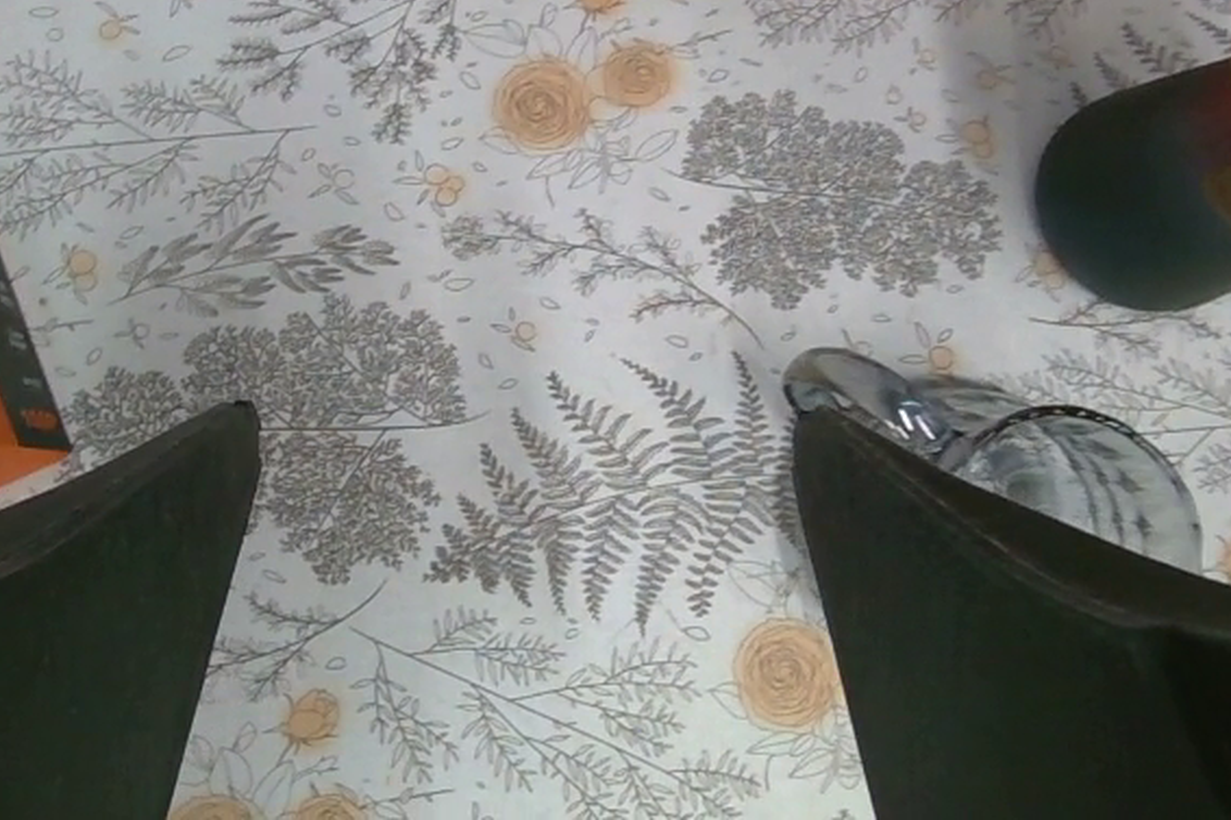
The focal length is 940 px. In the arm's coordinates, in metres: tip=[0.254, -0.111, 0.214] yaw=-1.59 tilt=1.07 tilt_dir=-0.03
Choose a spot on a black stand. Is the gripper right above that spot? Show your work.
Black stand: at (1138, 190)
Spot straight below the gripper: (519, 467)
Offset right in the image ≈ 0.215 m
Offset up in the image ≈ 0.094 m
Image right, in the arm's axes = (cos(yaw), sin(yaw)) = (cos(-1.59), sin(-1.59)) = (-0.019, -1.000)
Image up, in the arm's axes = (-sin(yaw), cos(yaw)) = (1.000, -0.019)
Move = offset right · image right + offset up · image up = 0.215 · (-0.019, -1.000) + 0.094 · (1.000, -0.019) = (0.090, -0.217) m
New position = tip + move = (0.254, -0.111) + (0.090, -0.217) = (0.344, -0.328) m
Length of the move = √(0.090² + (-0.217)²) = 0.235 m
Lined up (within 0.02 m)? 0.235 ≥ 0.02, so no
